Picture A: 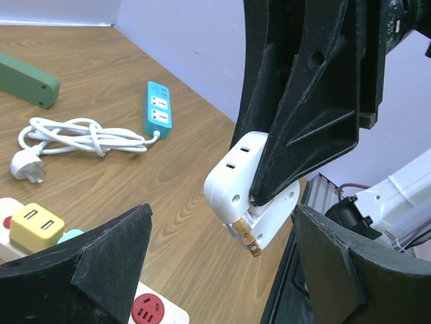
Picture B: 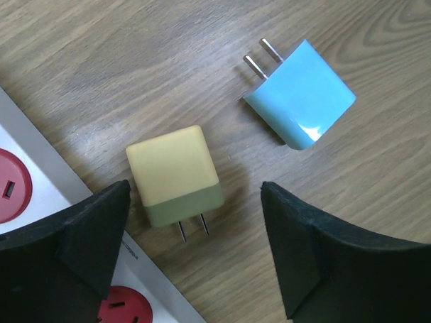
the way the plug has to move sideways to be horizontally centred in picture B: left.
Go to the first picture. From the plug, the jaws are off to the right as seen in the photo.
